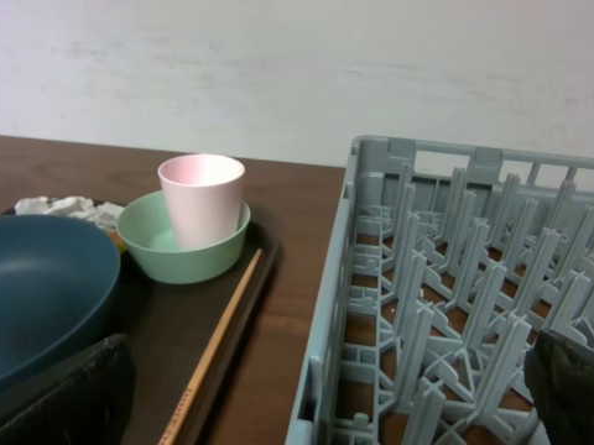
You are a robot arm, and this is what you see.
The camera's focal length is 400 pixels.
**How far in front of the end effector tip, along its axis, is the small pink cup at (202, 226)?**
0.247 m

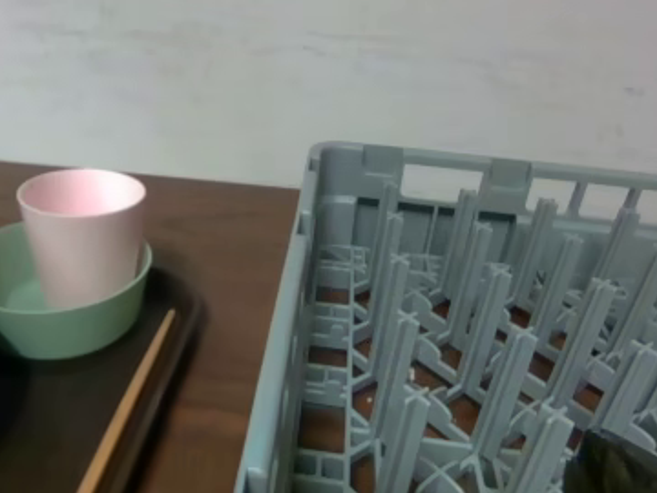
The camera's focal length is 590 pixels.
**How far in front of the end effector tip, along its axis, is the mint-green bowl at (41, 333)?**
0.216 m

